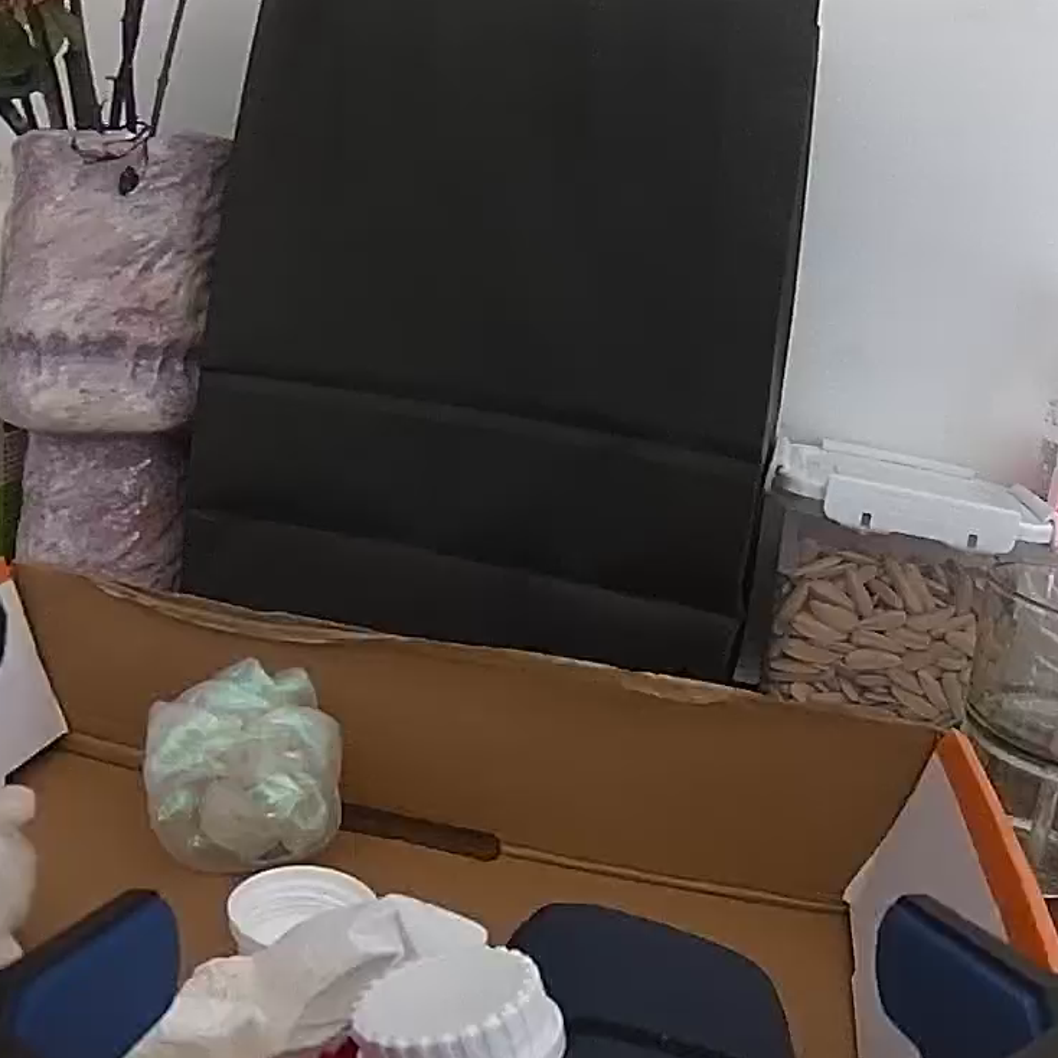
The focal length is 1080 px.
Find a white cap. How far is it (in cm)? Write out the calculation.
Location: (460, 1034)
Edge pixels: (357, 1057), (560, 1012)
Size in the image = sqrt((560 - 357)**2 + (1057 - 1012)**2) = 208 px
Real size ~ 3.9 cm
Distance from the camera = focal length * real size / size in the image = 1080 * 3.9 / 208 = 20.2 cm
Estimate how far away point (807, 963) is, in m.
0.310
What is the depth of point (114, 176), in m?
0.438
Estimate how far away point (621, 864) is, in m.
0.343
